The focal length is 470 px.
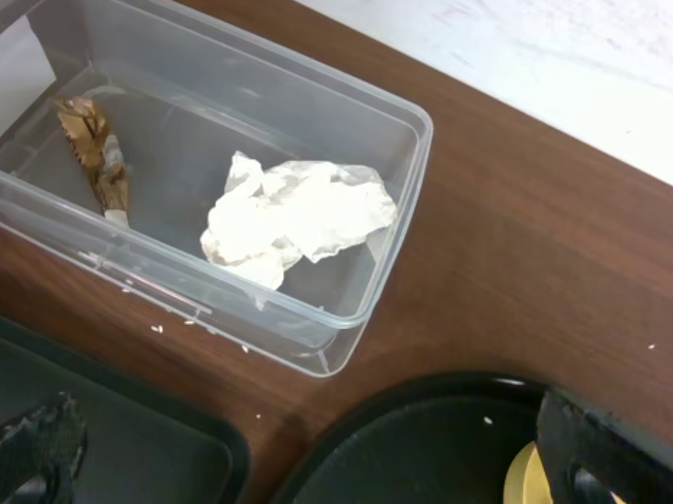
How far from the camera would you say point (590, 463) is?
0.263 ft

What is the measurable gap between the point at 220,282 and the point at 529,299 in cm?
28.7

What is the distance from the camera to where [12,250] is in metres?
0.344

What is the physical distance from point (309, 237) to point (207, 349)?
11.3cm

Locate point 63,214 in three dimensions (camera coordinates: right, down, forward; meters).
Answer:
(-0.167, -0.023, 0.277)

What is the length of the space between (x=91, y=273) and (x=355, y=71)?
34.1 cm

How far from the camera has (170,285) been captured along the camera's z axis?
34.3cm

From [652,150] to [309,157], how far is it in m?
0.372

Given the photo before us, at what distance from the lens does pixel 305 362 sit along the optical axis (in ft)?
1.157

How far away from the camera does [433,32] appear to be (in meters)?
0.505

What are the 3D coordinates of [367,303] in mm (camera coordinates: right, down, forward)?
(17, 30, 272)

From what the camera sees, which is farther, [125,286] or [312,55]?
[312,55]

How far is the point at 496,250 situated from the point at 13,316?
0.403 metres

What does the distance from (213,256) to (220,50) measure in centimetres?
16.6

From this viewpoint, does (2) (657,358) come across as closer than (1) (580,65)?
Yes

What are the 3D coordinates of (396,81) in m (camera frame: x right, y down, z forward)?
(0.065, -0.188, 0.516)

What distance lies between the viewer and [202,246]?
14.15 inches

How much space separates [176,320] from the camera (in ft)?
1.140

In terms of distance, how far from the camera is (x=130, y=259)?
32.0cm

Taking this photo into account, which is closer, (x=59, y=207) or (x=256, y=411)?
(x=59, y=207)

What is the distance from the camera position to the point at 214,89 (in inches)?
16.30

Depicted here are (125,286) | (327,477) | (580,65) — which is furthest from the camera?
(580,65)

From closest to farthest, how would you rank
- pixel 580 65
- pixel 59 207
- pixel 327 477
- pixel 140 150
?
1. pixel 59 207
2. pixel 327 477
3. pixel 140 150
4. pixel 580 65
